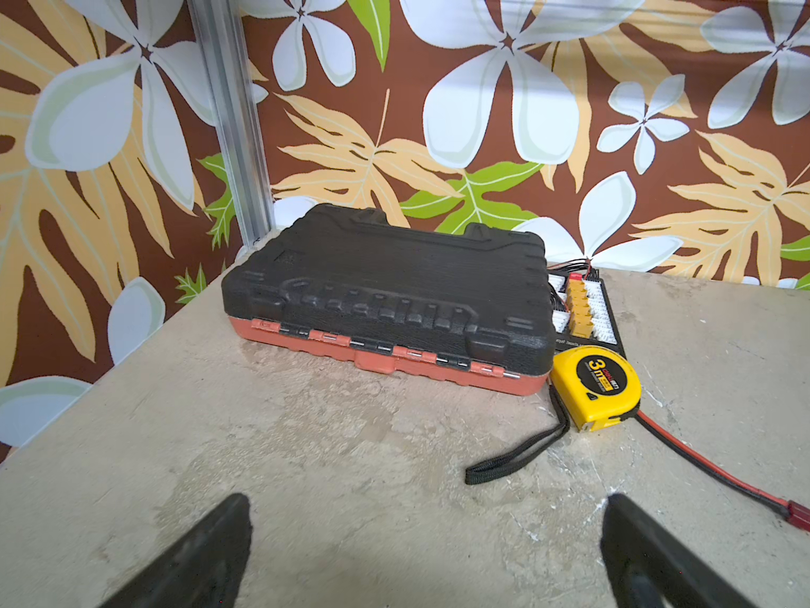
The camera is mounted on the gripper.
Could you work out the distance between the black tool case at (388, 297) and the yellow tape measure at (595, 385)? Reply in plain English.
roughly 16.5 cm
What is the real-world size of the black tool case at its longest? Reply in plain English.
That's around 25.8 cm.
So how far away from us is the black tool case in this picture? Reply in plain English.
27.3 cm or so.
